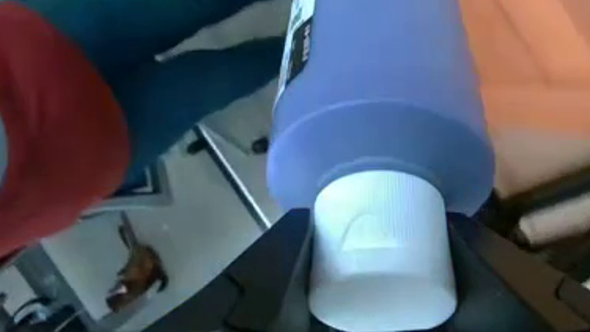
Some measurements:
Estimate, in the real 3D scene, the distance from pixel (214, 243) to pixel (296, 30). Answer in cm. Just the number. 221.6
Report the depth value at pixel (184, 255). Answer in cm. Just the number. 249.6
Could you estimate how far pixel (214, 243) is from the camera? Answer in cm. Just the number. 228.9
